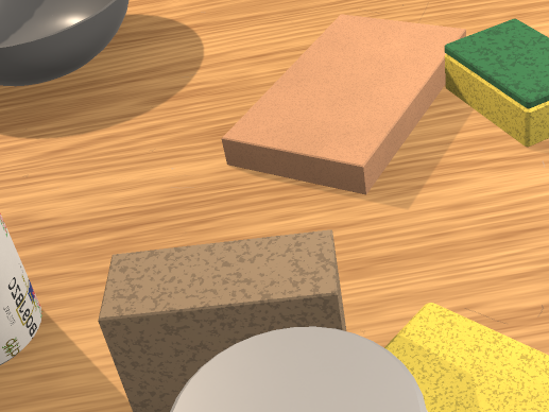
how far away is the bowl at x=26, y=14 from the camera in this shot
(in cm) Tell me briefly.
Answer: The scene depth at the bowl at x=26, y=14 is 78.0 centimetres.
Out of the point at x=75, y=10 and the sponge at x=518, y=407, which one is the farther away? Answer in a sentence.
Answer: Of the point at x=75, y=10 and the sponge at x=518, y=407, the one farther from the camera is the point at x=75, y=10.
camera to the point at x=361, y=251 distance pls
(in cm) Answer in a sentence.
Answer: The point at x=361, y=251 has a depth from the camera of 50.1 centimetres.
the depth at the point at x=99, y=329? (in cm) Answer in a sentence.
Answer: The point at x=99, y=329 has a depth from the camera of 48.3 centimetres.
